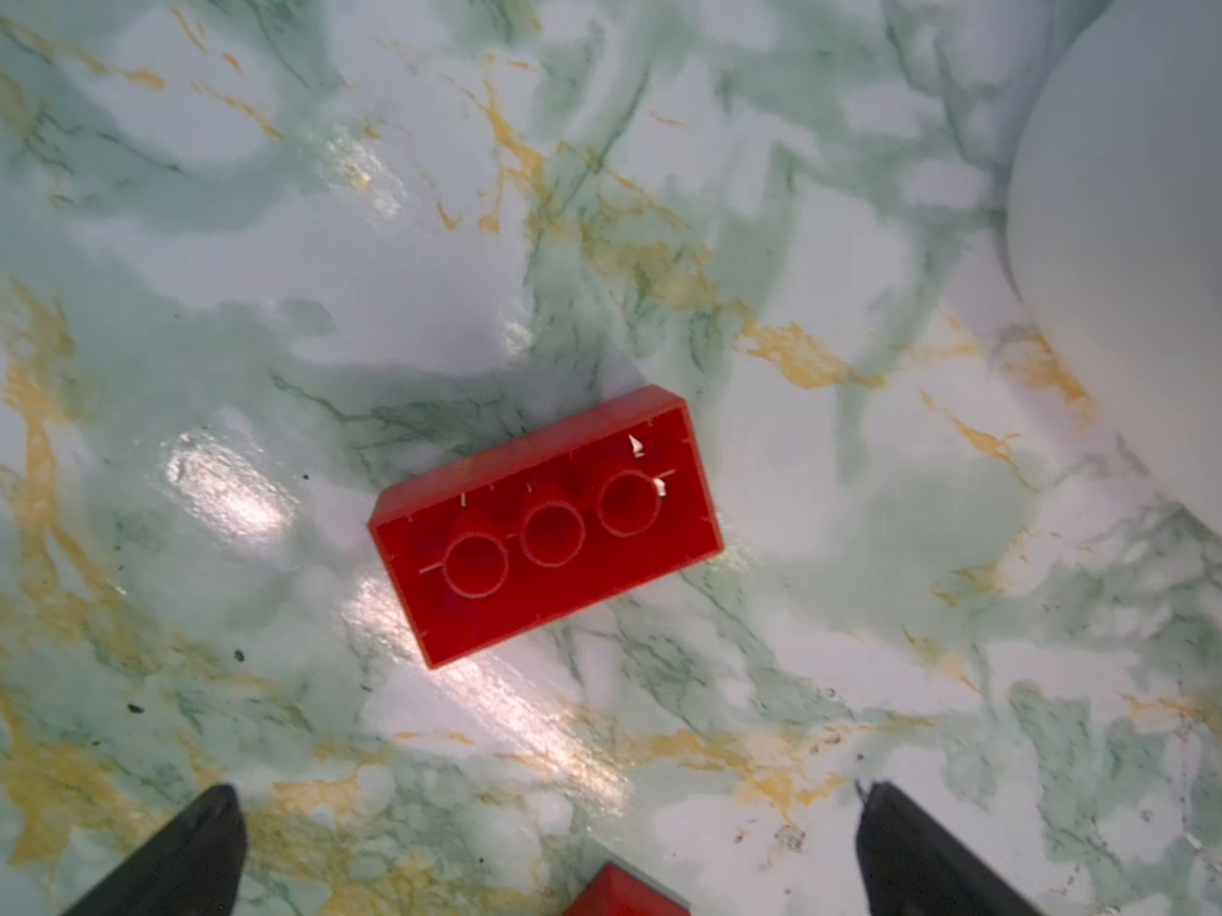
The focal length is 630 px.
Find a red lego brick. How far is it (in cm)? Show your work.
Pixel: (561, 518)
Opposite edges: (394, 584), (700, 462)
Apparent span = √((700 - 394)² + (584 - 462)²) = 329 px
True span ≈ 6.4 cm
Distance from the camera = focal length · true span / apparent span = 630 · 6.4 / 329 = 12.3 cm
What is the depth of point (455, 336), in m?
0.136
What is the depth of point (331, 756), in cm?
15.5
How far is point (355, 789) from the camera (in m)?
0.158
